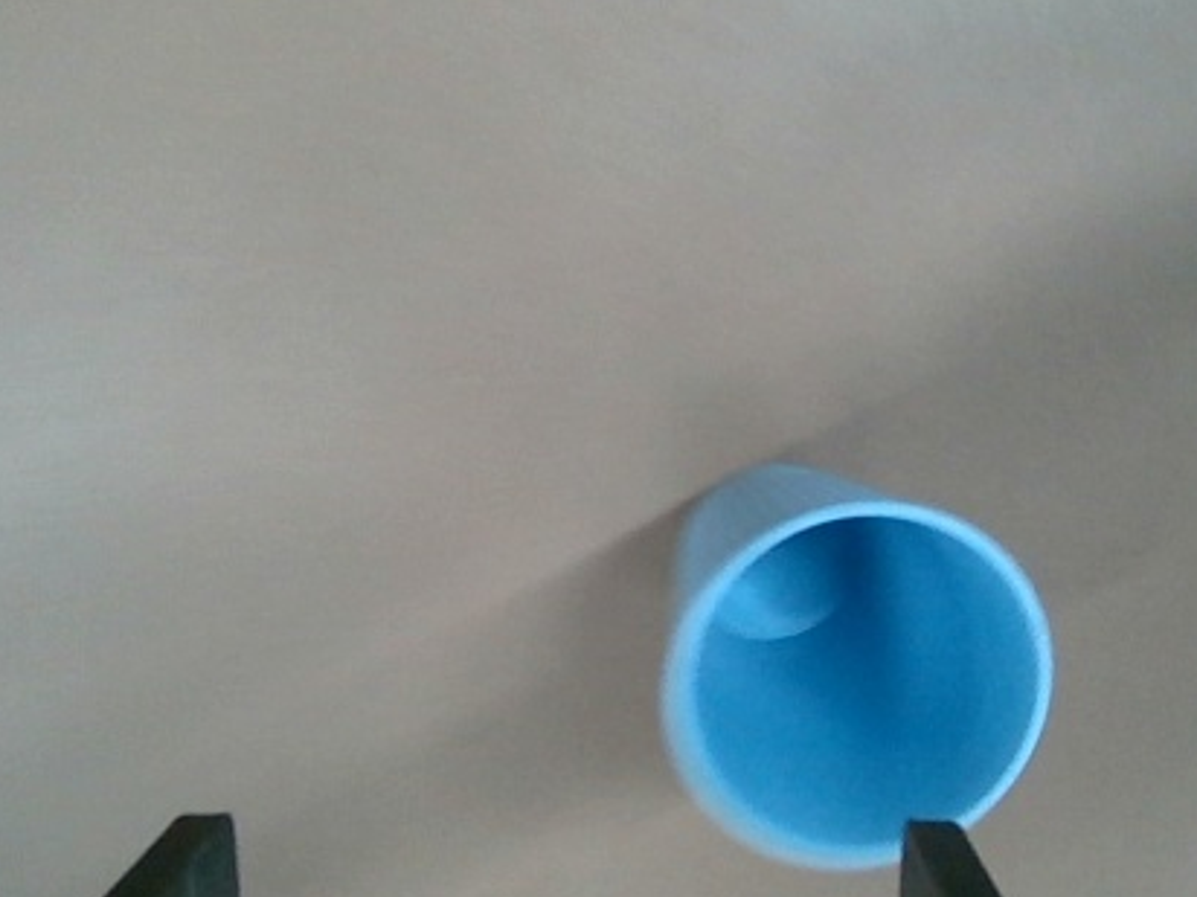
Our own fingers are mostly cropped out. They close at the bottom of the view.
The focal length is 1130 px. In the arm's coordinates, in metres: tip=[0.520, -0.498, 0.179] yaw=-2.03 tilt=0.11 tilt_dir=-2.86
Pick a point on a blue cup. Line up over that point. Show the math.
Blue cup: at (858, 640)
Where the gripper would land: (563, 571)
Error right in the image ≈ 0.084 m
Error up in the image ≈ -0.016 m
Image right, in the arm's axes = (cos(yaw), sin(yaw)) = (cos(-2.03), sin(-2.03)) = (-0.443, -0.896)
Image up, in the arm's axes = (-sin(yaw), cos(yaw)) = (0.896, -0.443)
Move = error right × image right + error up × image up = 0.084 × (-0.443, -0.896) + (-0.016) × (0.896, -0.443) = (-0.052, -0.068) m
New position = tip + move = (0.520, -0.498) + (-0.052, -0.068) = (0.468, -0.566) m
Distance to move = √((-0.052)² + (-0.068)²) = 0.086 m
Lined up already (within 0.02 m)? 0.086 ≥ 0.02, so no
